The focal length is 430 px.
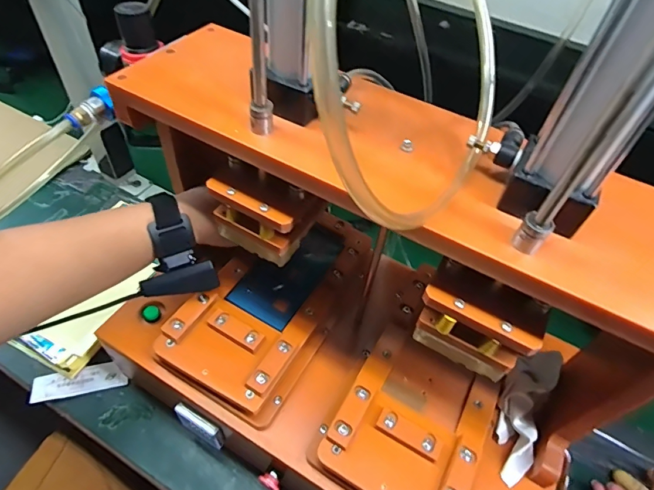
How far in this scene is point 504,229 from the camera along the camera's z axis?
0.25 meters

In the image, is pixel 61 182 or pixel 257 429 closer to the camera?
pixel 257 429

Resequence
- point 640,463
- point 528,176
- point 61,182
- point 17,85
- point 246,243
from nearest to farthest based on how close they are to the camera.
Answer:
point 528,176 → point 246,243 → point 640,463 → point 61,182 → point 17,85

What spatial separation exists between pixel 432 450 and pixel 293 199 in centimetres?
23.4

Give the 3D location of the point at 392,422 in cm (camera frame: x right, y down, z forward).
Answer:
(5.6, 15.1, 36.5)

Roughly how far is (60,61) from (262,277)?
1.457 ft

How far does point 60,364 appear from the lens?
1.678 ft

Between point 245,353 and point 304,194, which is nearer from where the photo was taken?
point 304,194

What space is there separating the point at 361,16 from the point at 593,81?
47.74 inches

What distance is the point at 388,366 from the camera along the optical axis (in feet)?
1.33

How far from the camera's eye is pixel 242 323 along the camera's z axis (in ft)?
1.36

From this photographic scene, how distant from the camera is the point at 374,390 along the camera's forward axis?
38.2cm

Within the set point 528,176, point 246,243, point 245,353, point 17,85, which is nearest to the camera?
point 528,176

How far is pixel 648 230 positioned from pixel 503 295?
0.09 meters

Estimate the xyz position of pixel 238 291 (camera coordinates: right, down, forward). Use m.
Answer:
(-0.092, 0.049, 0.448)

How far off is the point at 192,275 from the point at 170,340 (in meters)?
0.06

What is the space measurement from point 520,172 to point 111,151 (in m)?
0.66

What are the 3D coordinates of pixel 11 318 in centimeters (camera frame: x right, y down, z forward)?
(-25.2, 5.9, 34.2)

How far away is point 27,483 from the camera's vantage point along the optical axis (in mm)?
567

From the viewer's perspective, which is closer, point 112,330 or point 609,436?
point 112,330

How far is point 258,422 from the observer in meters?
0.39

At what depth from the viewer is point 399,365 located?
0.41 metres

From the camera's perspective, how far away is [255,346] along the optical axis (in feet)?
1.31
